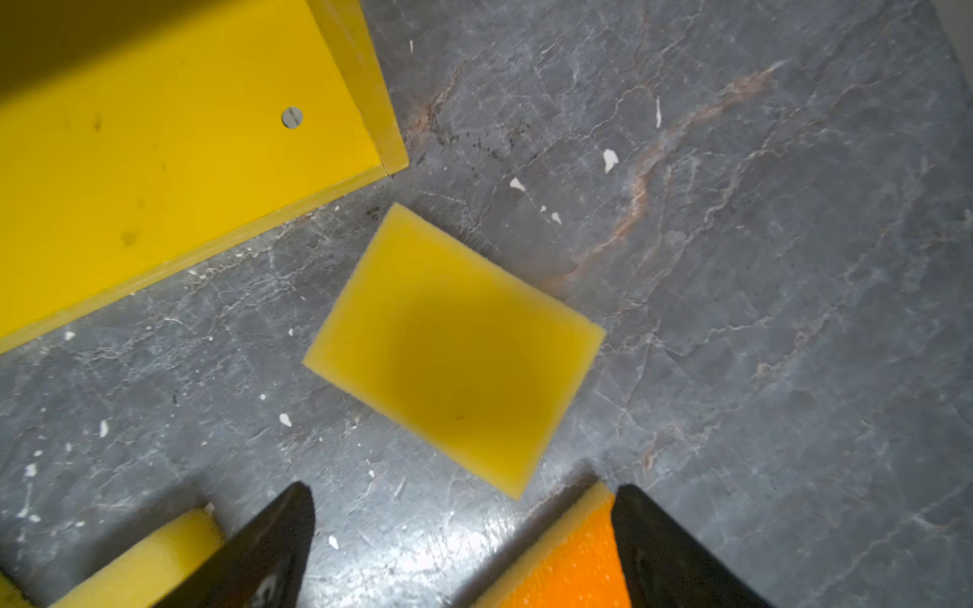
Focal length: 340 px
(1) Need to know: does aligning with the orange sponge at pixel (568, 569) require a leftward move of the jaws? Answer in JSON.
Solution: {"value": false}
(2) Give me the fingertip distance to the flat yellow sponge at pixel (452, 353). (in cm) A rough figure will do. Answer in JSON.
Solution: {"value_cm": 5}
